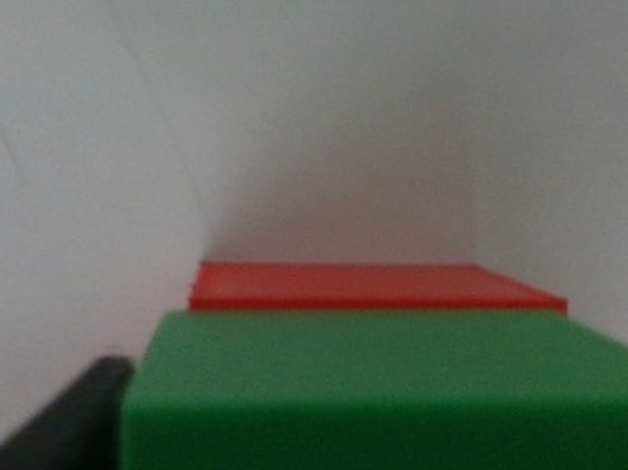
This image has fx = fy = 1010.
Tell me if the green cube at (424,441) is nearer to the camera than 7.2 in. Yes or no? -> Yes
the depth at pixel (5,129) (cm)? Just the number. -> 17.1
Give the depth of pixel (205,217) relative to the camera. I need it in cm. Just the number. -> 17.5
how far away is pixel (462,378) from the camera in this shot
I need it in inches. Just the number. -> 3.8
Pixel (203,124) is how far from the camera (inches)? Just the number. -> 6.9
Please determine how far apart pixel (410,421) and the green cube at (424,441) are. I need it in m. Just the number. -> 0.002
